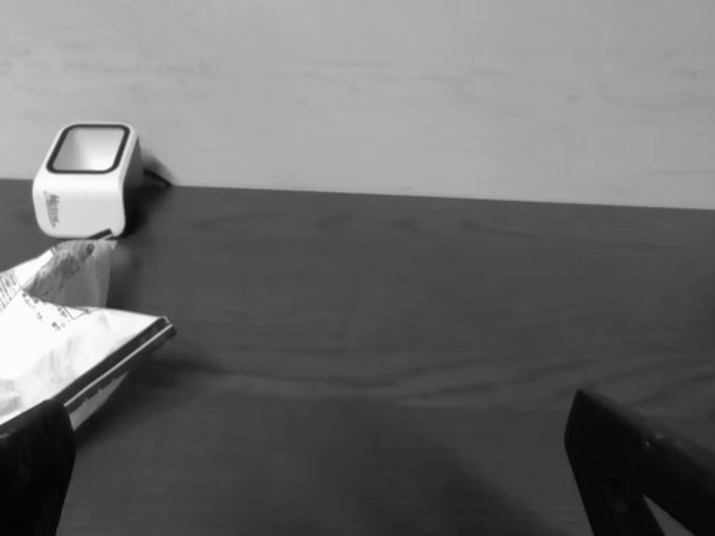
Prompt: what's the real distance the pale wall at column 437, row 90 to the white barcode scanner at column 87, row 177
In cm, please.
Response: 39.2 centimeters

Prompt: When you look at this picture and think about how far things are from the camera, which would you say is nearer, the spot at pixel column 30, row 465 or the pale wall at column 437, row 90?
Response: the spot at pixel column 30, row 465

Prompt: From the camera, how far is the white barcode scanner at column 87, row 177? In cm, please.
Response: 44.6 centimeters

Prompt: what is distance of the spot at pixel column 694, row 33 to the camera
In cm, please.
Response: 55.9 centimeters

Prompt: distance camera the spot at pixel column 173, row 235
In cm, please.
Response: 49.8 centimeters

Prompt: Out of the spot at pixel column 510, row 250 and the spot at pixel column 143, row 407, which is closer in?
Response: the spot at pixel column 143, row 407

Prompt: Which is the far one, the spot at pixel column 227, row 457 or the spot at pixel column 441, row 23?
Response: the spot at pixel column 441, row 23

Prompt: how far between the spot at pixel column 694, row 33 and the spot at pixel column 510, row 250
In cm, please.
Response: 31.7 centimeters

